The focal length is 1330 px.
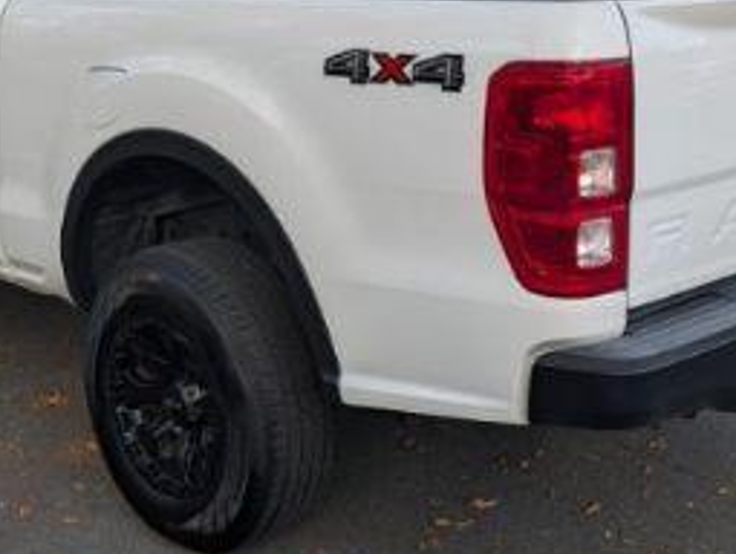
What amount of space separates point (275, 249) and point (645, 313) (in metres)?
0.84

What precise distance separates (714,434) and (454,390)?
163 centimetres

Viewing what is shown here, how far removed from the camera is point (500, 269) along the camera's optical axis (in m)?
2.66

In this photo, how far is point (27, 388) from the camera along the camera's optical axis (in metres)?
4.55

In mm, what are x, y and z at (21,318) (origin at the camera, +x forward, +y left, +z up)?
(5246, 1376, -165)

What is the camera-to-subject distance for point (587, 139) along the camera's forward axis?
252 centimetres

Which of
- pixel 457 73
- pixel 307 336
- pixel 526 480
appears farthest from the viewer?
pixel 526 480

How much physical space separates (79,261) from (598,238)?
1.73 m

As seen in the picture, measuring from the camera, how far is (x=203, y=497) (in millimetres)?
3310

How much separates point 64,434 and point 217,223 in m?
1.05

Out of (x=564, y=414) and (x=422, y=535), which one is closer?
(x=564, y=414)

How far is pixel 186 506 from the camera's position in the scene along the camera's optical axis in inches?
132

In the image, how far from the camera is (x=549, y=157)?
253 cm

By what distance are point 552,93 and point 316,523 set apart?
1.56 metres

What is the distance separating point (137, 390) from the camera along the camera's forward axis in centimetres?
343

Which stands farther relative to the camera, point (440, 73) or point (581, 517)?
point (581, 517)

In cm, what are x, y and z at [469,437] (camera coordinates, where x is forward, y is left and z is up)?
(412, -31, -49)

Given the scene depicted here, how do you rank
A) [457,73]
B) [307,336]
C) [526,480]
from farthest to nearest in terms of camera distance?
[526,480]
[307,336]
[457,73]

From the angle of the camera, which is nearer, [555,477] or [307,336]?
[307,336]

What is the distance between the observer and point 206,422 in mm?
3276

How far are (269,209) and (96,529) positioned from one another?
43.4 inches

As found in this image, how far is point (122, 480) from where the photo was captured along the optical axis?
139 inches

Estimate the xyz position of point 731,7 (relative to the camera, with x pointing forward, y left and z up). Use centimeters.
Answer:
(280, -77, 57)
